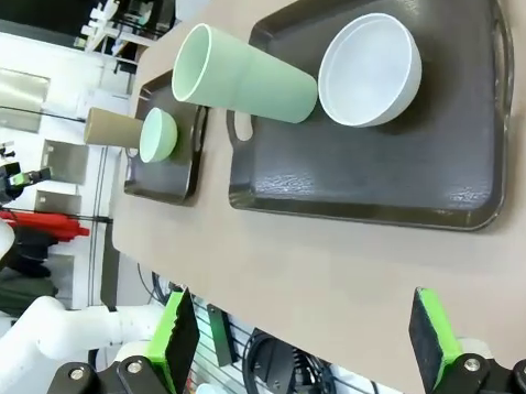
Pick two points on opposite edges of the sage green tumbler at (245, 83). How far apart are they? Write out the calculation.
Real size: about 7.3 cm
Edge pixels: (240, 111), (252, 46)
Size in pixels = sqrt((252 - 240)^2 + (111 - 46)^2) = 66 px
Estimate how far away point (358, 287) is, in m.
0.411
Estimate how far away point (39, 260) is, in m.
3.368
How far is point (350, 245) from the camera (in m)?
0.427
